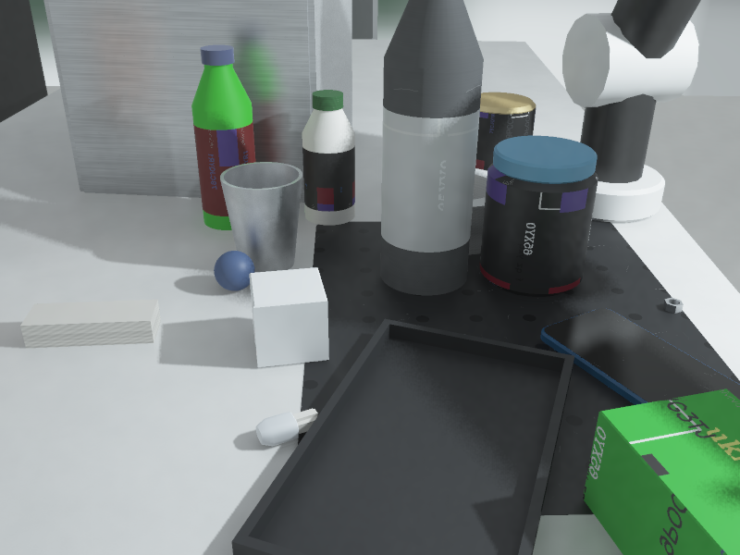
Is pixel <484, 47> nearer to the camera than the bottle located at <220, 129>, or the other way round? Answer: bottle located at <220, 129>
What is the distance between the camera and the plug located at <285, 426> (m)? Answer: 0.438
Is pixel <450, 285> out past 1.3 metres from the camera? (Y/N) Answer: N
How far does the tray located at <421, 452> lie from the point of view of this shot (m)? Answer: 0.433
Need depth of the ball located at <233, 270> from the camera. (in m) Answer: 0.594
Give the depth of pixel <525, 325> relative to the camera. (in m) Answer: 0.568
